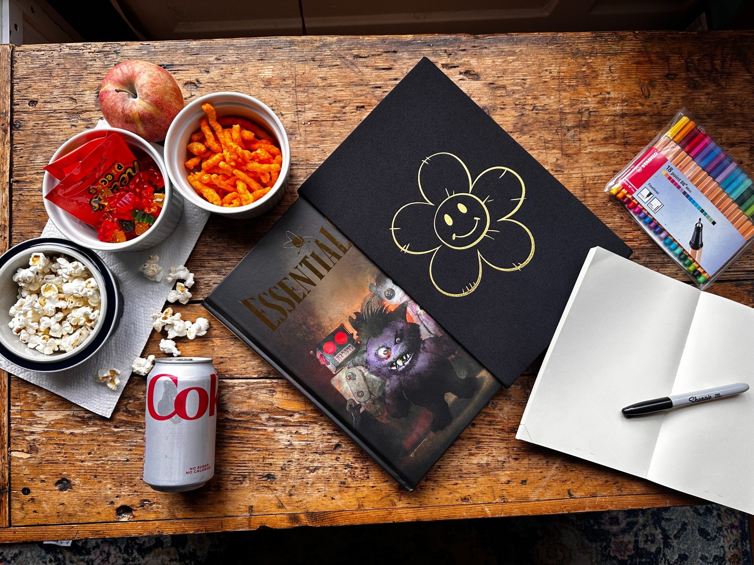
From one end to the other, the sharpie marker is roughly 12.9cm.
At full length, the diet coke can located at (180, 423) measures close to 12.2cm.
Tip to tip, the blank white page located at (610, 362) measures about 20.4cm.
Edge to edge, the white bowl located at (89, 231) spans 13.1cm.
